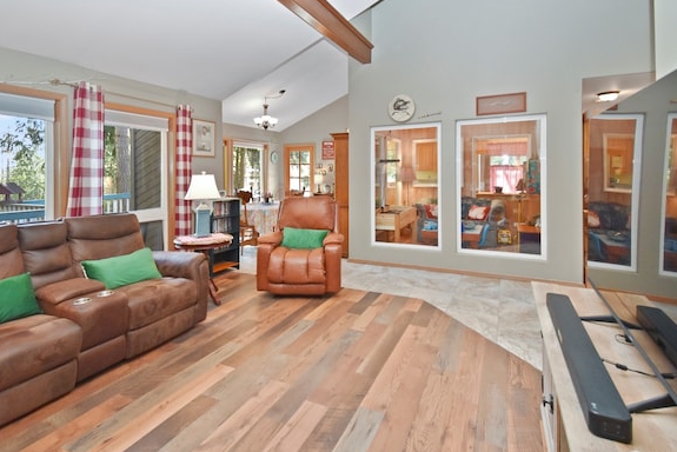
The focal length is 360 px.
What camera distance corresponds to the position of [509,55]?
4.36 m

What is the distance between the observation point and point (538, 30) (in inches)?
166

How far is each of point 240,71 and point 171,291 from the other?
3210 mm

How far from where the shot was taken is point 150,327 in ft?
8.37

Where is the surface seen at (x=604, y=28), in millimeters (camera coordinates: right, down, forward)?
(2843, -2106, 3933)

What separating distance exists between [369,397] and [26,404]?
5.82 ft

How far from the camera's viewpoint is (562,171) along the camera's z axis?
418 cm

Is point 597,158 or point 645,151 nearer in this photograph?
point 645,151

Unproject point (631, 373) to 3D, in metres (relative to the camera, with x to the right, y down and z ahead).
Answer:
(1.00, 0.50, 1.24)

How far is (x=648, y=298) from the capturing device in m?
1.32

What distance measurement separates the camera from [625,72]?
3859mm

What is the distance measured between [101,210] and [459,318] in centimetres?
366

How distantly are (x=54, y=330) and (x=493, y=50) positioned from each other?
4.99 m

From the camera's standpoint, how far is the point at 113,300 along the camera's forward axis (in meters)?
2.31

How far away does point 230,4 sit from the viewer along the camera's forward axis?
11.3 ft

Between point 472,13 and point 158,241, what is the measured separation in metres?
4.82

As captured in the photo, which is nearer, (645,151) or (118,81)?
(645,151)

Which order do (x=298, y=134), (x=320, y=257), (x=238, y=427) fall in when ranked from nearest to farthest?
(x=238, y=427) → (x=320, y=257) → (x=298, y=134)

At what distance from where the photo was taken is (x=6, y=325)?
6.61ft

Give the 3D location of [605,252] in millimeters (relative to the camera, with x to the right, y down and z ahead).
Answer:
(1232, 123, 1688)

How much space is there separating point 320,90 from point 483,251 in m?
5.03

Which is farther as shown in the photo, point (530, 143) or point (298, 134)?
point (298, 134)

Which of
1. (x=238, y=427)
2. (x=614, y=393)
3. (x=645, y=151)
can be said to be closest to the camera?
(x=614, y=393)
